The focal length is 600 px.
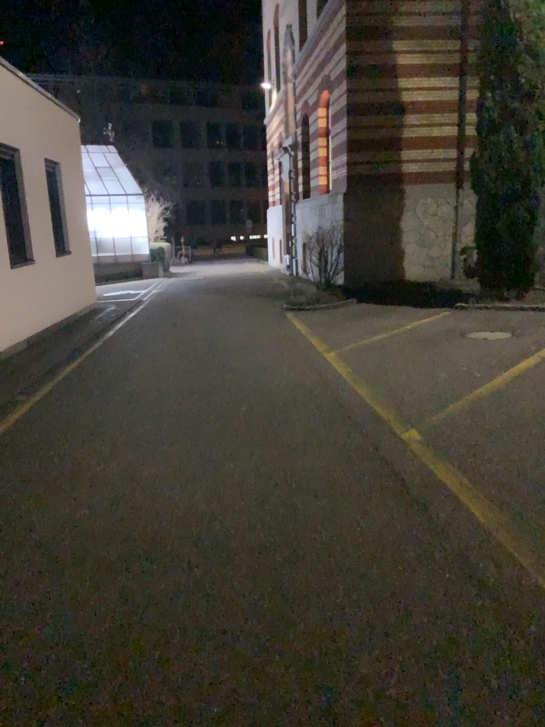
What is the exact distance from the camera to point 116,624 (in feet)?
7.92

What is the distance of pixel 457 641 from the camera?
2201mm

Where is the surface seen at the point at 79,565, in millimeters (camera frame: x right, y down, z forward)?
(-919, 1004, 2875)

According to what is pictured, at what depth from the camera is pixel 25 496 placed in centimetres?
371

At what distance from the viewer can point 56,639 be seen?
7.70 ft

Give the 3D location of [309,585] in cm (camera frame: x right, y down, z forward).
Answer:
(17, 100, 261)

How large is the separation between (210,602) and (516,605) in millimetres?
1242

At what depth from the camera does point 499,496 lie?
3.31m

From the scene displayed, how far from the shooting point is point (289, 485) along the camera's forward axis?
144 inches

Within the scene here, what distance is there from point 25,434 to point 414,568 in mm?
3490

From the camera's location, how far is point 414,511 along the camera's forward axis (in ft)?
10.6

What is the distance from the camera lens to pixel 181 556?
2910 mm

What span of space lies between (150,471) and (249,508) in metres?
0.92

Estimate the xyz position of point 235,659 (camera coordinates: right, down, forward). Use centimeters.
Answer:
(-13, 110, 218)

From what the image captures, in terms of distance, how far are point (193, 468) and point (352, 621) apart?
6.21 feet

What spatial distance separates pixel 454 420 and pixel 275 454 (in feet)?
4.76

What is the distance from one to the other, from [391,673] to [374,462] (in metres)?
1.93

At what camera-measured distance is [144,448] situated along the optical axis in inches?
175
